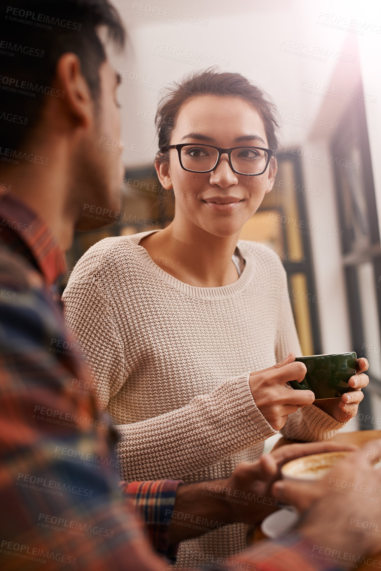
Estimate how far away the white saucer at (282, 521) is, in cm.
46.0
